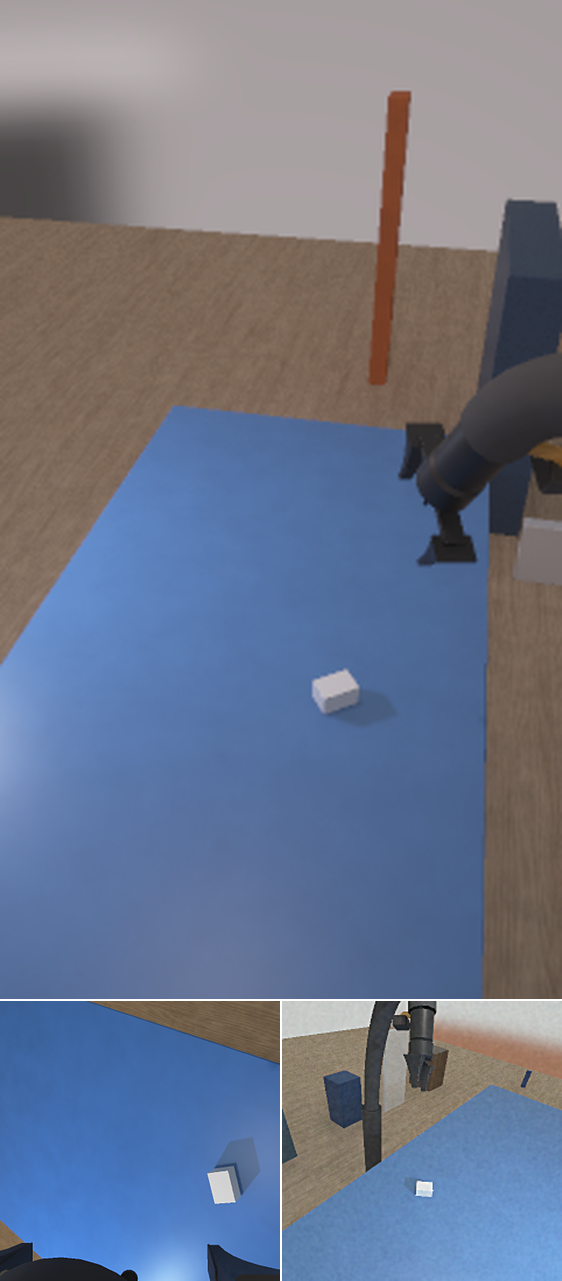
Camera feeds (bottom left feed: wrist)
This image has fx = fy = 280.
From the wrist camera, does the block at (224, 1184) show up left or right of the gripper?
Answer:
right
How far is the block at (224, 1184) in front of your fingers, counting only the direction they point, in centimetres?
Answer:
27.0 centimetres
